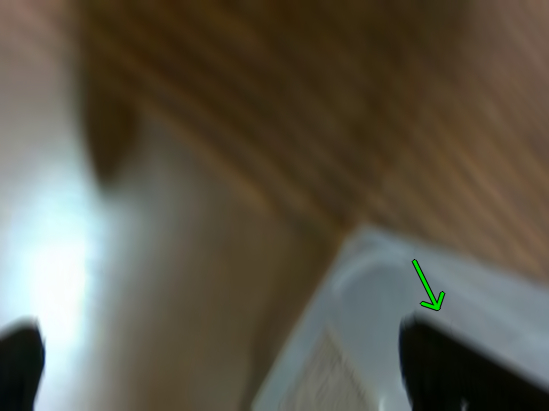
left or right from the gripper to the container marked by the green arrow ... right
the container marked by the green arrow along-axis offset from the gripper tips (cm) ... 8.7
